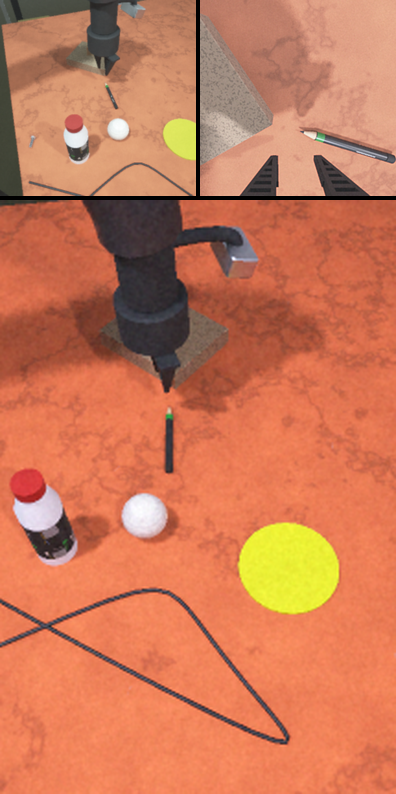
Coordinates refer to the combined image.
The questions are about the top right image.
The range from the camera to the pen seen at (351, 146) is 0.19 m.
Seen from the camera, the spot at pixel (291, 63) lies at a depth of 0.17 m.
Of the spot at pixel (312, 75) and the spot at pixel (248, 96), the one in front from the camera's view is the spot at pixel (248, 96).
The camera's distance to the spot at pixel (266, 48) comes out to 0.17 m.
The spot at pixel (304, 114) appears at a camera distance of 0.19 m.
